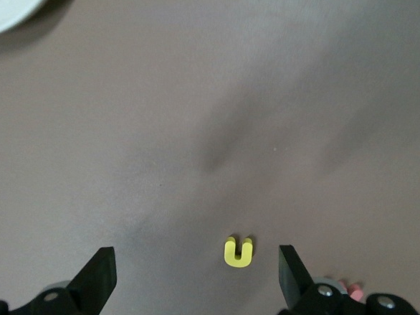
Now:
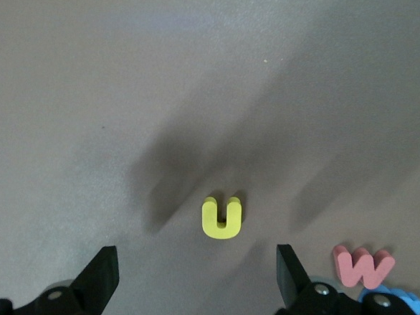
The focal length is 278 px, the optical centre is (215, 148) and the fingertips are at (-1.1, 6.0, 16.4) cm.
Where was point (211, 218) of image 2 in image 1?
[230, 252]
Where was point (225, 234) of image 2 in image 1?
[240, 263]
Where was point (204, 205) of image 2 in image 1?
[226, 243]
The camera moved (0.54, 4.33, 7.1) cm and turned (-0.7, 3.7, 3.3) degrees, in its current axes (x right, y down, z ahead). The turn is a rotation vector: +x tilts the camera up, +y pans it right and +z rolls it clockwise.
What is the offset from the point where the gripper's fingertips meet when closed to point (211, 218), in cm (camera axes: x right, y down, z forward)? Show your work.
Same point in image 1: (230, 252)
Lens distortion: small
Without the rotation = (230, 252) rotated by (0.7, -3.7, -3.3) degrees = (218, 247)
Disparity in y = 247 − 218 = 29 px
Pixels from centre = 247 − 148 = 99 px
Depth = (focal length × move down − pixels from centre × move ahead) ÷ disparity = (278 × 4.33 − 99 × 7.1) ÷ 29 = (1203.74 − 702.9) ÷ 29 = 500.84 ÷ 29 = 17.3 cm
Right of the camera = (x − centre x) × depth ÷ focal length = (211 − 215) × 17.3 ÷ 278 = -0.2 cm
Down from the camera = (y − centre y) × depth ÷ focal length = (218 − 148) × 17.3 ÷ 278 = 4.4 cm
Offset = (right, down, depth) − fingertips = (-0.2, 4.4, 17.3) − (-1.1, 6.0, 16.4) = (0.9, -1.6, 0.9) cm
Is that point where the fingertips would close? maybe
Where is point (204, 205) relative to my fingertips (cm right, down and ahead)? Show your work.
Same point in image 1: (226, 243)
Lens distortion: small
Without the rotation = (226, 243) rotated by (0.7, -3.7, -3.3) degrees = (213, 239)
Disparity in y = 239 − 205 = 34 px
Pixels from centre = 239 − 148 = 91 px
Depth = (focal length × move down − pixels from centre × move ahead) ÷ disparity = (278 × 4.33 − 91 × 7.1) ÷ 34 = (1203.74 − 646.1) ÷ 34 = 557.64 ÷ 34 = 16.4 cm
Right of the camera = (x − centre x) × depth ÷ focal length = (204 − 215) × 16.4 ÷ 278 = -0.6 cm
Down from the camera = (y − centre y) × depth ÷ focal length = (205 − 148) × 16.4 ÷ 278 = 3.4 cm
Offset = (right, down, depth) − fingertips = (-0.6, 3.4, 16.4) − (-1.1, 6.0, 16.4) = (0.5, -2.6, 0.0) cm
Is that point where the fingertips would close? no
